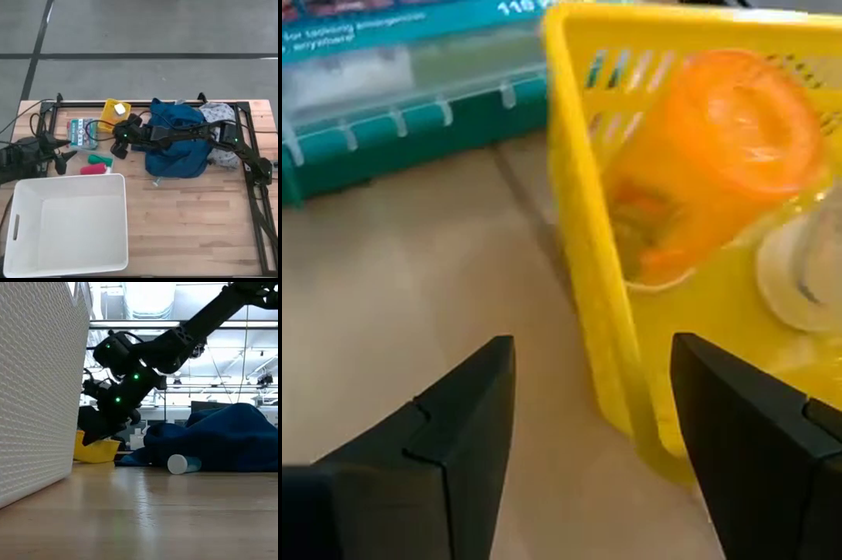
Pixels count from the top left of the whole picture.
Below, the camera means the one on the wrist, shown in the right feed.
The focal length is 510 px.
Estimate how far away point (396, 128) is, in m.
0.148
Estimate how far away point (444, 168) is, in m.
0.184
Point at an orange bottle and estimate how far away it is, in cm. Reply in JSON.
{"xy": [715, 142], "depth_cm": 11.7}
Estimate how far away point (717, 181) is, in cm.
11.8
